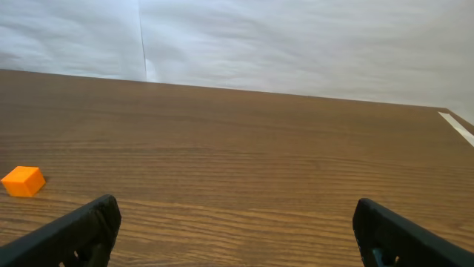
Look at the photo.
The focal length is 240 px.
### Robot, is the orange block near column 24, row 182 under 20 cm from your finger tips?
no

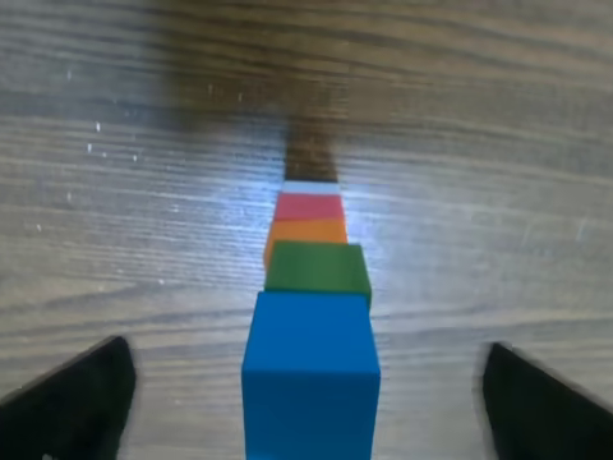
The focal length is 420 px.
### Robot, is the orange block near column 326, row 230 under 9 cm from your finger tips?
yes

